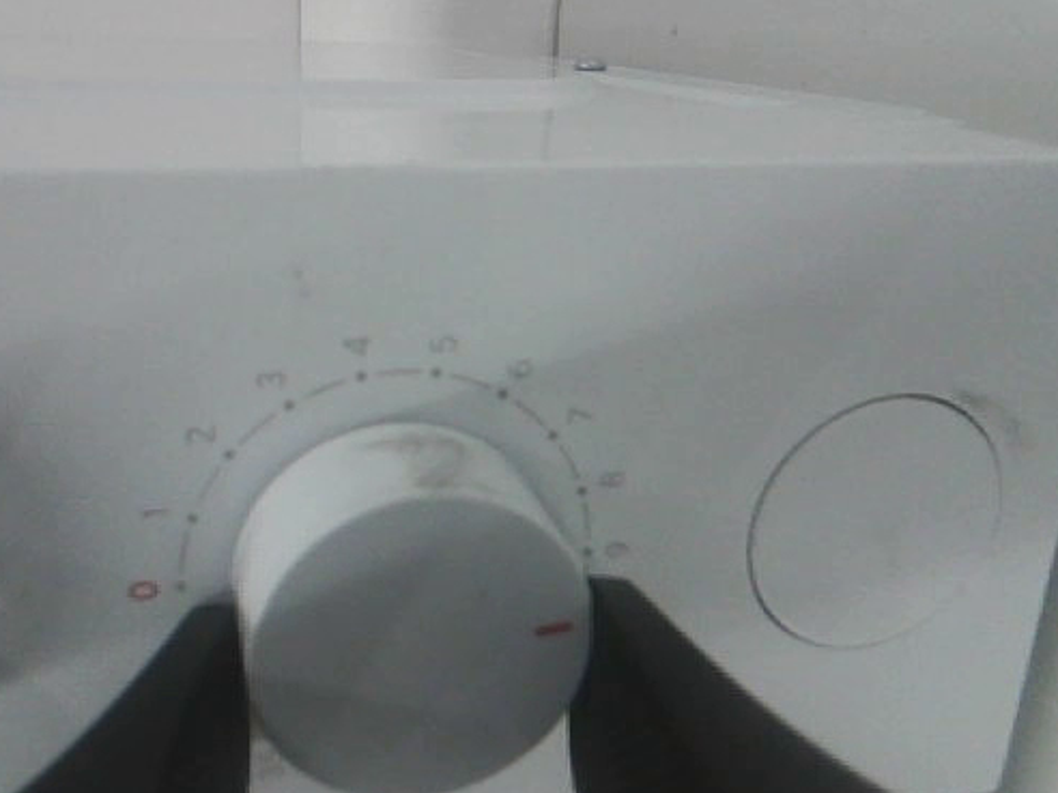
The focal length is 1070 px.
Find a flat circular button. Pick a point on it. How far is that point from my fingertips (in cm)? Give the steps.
Where the fingertips would meet: pixel (430, 750), depth ≈ 11.6 cm
Flat circular button: pixel (871, 521), depth ≈ 13.4 cm
Forward = object depth - fingertip depth = 13.4 - 11.6 = 1.8 cm
Right of the fingertips ≈ 5.5 cm
Down from the fingertips ≈ -2.3 cm
Total distance = sqrt(forward^2 + right^2 + down^2) = sqrt(1.8^2 + 5.5^2 + (-2.3)^2) = 6.2 cm
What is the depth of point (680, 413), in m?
0.12
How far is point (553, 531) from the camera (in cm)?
10.8
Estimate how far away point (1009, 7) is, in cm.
17.1
